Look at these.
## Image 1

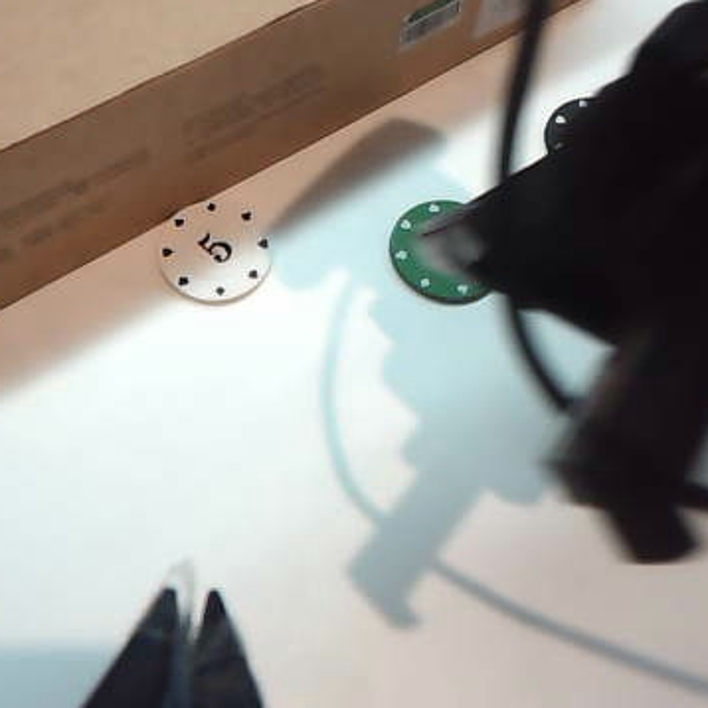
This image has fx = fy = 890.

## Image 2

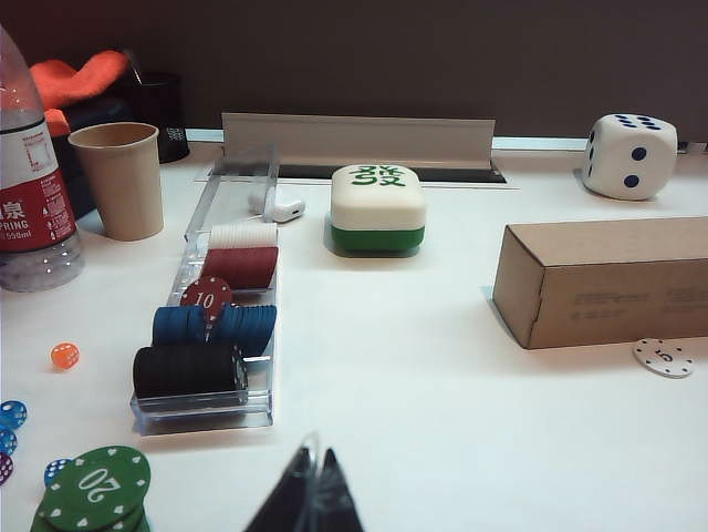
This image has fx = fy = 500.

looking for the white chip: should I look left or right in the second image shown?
right
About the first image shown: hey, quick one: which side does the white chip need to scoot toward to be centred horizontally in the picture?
right
